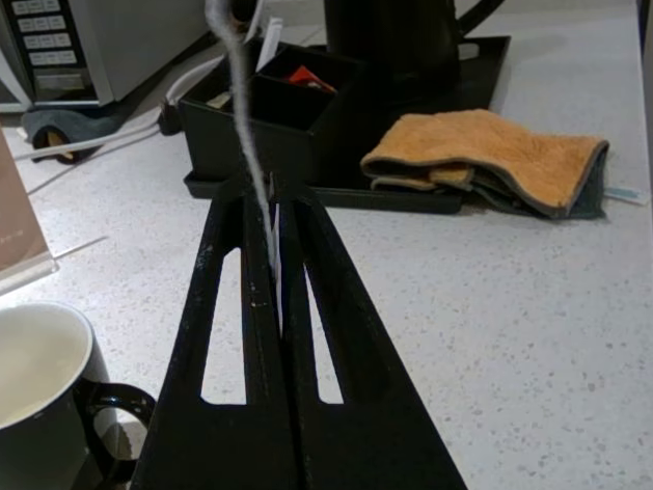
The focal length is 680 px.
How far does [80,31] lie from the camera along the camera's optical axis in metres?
0.692

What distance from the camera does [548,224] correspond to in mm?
518

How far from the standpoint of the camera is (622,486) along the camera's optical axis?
1.137ft

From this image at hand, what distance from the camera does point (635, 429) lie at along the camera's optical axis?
14.62 inches

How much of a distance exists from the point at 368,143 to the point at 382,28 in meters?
0.124

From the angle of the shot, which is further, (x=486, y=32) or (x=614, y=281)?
(x=486, y=32)

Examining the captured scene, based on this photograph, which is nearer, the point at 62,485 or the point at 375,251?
the point at 62,485

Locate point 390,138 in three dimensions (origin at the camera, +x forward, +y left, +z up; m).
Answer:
(0.598, -0.052, 0.092)

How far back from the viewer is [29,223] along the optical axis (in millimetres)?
527

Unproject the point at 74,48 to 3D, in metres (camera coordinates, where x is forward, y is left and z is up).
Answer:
(0.703, 0.275, 0.216)

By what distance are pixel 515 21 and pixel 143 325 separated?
625 mm

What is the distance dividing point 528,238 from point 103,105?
48.5 centimetres

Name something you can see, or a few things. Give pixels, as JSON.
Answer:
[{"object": "tea-bag string", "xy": [221, 2]}]

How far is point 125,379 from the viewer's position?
426mm

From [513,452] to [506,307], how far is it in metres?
0.111

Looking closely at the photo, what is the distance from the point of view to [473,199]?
0.551 meters

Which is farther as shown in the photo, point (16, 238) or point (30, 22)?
point (30, 22)

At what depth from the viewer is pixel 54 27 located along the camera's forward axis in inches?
27.35
